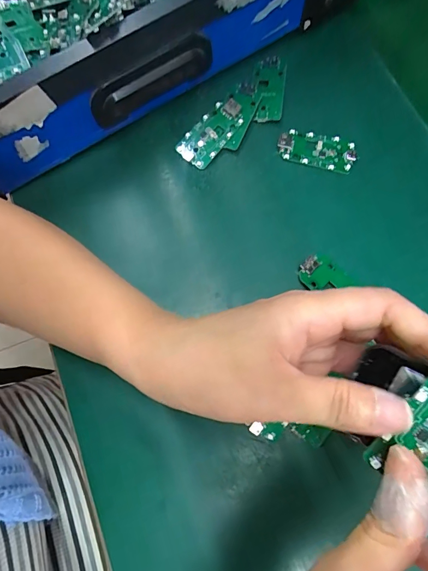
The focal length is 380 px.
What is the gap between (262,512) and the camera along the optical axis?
23.9 centimetres

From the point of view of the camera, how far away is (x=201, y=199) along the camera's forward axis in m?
0.31

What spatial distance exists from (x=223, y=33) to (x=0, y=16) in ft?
0.61

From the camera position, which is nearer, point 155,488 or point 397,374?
point 397,374

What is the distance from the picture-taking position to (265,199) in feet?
0.99

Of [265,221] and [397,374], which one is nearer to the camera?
[397,374]

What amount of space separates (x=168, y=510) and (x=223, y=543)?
39 millimetres

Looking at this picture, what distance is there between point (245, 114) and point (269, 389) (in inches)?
10.00

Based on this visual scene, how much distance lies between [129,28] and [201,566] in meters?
0.35

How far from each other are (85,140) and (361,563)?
32.0 centimetres

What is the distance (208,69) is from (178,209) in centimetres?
12.7

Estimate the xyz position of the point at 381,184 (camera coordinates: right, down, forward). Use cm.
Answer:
(13.5, -8.2, 30.7)

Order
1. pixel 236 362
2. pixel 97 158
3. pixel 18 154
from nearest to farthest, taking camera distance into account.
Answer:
pixel 236 362 → pixel 18 154 → pixel 97 158

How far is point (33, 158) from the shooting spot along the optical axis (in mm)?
295

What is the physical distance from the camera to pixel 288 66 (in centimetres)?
33.8

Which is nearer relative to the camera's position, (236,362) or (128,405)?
(236,362)

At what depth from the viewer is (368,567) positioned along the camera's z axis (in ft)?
0.44

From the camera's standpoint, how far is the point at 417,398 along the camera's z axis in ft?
0.49

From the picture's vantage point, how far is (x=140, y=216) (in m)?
0.30

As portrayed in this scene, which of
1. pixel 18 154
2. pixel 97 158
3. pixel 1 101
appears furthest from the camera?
pixel 97 158

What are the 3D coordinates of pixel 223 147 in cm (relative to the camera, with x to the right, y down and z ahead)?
(0.8, -11.6, 31.8)

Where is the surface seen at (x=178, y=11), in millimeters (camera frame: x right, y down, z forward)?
(-25, -191, 264)

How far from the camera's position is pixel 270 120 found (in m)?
0.33
